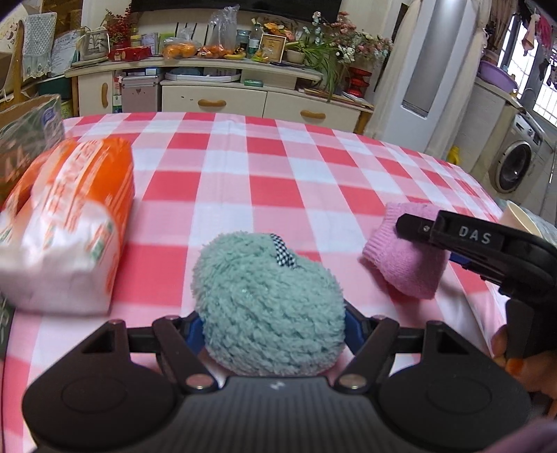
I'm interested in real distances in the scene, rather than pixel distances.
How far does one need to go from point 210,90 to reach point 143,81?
0.344 m

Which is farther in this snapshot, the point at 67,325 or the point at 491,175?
the point at 491,175

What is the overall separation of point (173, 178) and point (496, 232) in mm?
278

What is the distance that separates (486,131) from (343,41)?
1097 millimetres

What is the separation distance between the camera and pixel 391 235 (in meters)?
0.185

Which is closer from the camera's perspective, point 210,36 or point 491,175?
point 210,36

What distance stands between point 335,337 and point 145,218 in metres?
0.180

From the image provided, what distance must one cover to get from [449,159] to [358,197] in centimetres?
173.0

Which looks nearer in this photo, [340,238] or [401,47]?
[340,238]

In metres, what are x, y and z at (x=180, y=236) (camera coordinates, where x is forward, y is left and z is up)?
(0.198, 0.078, 0.008)

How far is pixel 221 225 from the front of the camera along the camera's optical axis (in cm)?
21.6

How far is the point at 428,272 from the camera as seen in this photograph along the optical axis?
166 mm

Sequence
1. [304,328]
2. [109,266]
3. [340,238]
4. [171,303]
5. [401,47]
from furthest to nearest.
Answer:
[401,47] → [340,238] → [171,303] → [109,266] → [304,328]

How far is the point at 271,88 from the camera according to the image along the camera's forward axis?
3.683ft

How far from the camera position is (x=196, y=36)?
1052 millimetres

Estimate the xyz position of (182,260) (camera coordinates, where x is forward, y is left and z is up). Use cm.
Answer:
(18.3, 7.0, -1.1)

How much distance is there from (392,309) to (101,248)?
20.8 centimetres

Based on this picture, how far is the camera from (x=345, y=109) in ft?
4.050

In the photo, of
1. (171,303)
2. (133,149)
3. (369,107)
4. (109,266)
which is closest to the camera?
(109,266)

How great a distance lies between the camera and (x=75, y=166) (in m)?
0.124

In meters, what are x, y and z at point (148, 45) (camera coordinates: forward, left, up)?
(0.911, 0.660, 1.025)

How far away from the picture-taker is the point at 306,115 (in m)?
1.233

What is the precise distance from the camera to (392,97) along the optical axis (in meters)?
1.131
